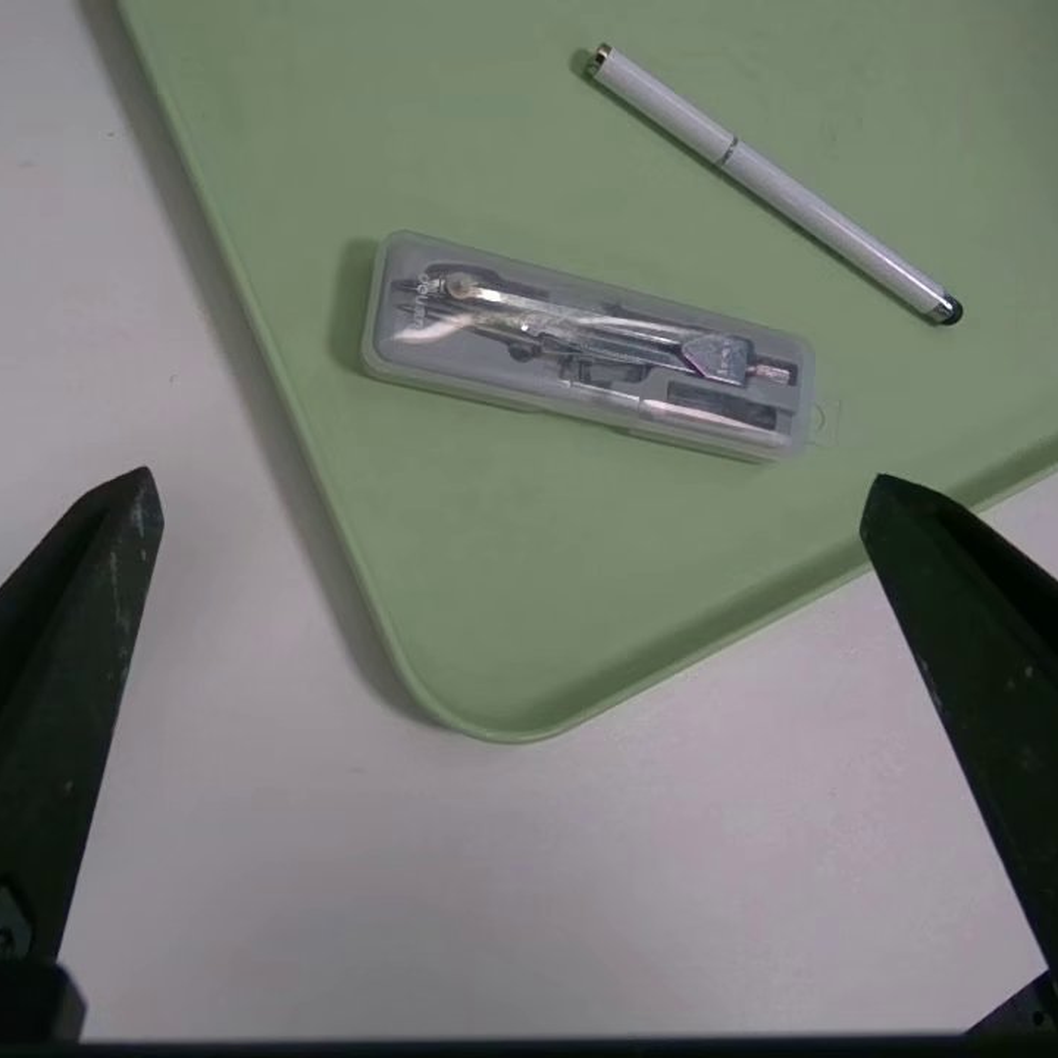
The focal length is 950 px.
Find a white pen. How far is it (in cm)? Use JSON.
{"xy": [619, 75], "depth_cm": 26.1}
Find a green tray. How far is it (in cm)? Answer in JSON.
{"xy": [1057, 144], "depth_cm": 31.7}
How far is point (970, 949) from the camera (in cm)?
28.1
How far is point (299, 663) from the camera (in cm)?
23.2
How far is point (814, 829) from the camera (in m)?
0.269
